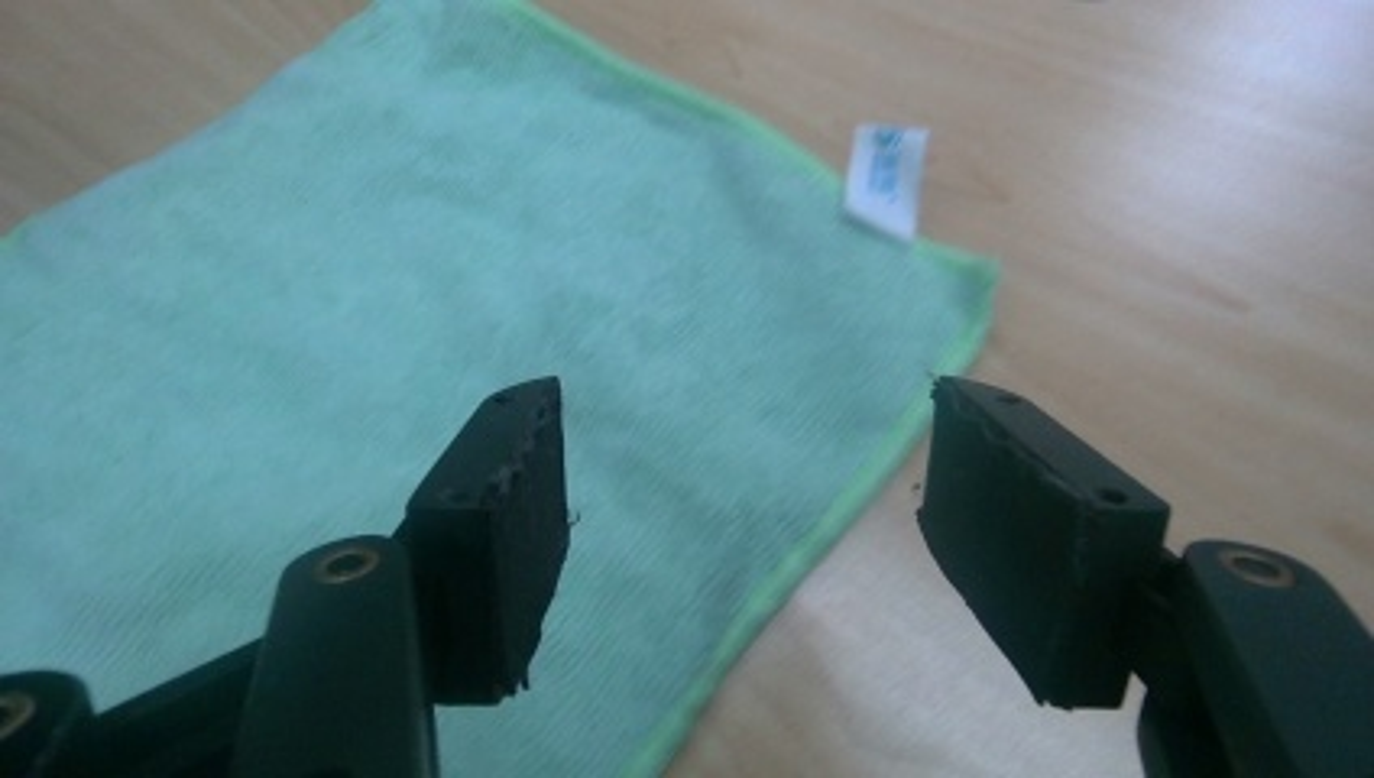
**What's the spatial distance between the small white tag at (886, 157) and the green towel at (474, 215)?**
13.3 cm.

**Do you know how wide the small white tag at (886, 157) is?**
2.1 cm.

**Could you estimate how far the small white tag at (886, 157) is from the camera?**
22.8 cm.

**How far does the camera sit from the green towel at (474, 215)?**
21.9 cm.

